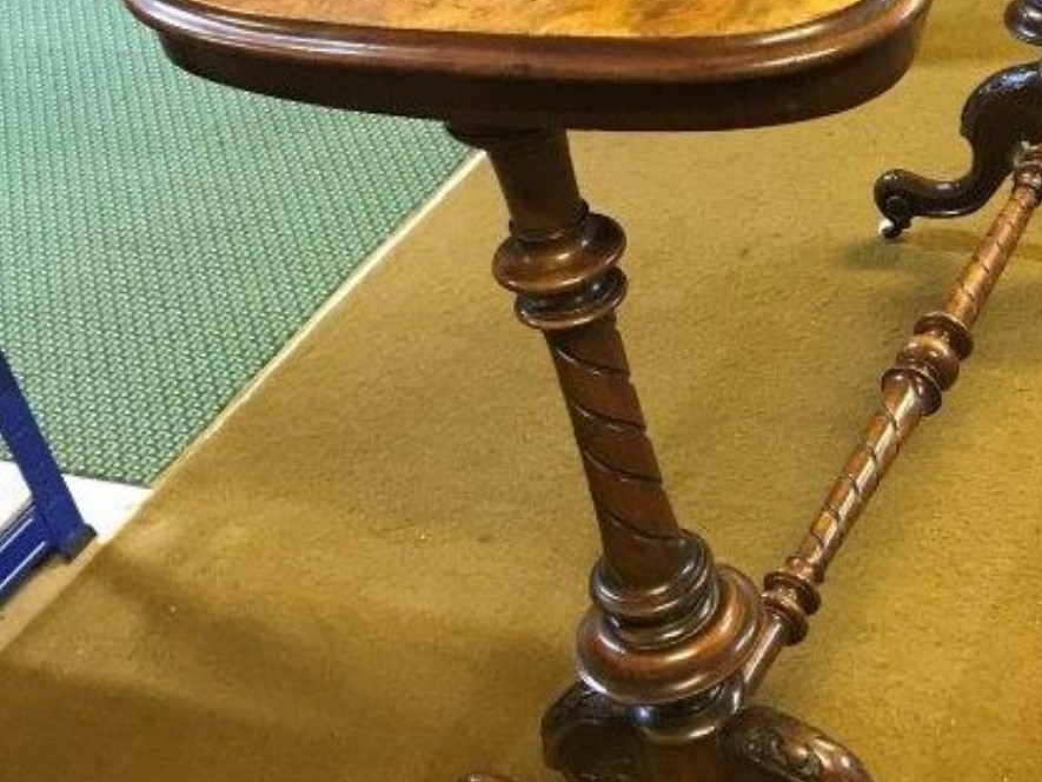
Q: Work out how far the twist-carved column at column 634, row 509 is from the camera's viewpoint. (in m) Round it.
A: 2.1 m
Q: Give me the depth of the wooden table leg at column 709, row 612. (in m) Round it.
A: 2.1 m
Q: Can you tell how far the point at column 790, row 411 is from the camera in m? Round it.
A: 2.7 m
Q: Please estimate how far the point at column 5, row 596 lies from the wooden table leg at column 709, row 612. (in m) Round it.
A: 0.8 m
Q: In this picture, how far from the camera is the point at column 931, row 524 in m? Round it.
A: 2.6 m
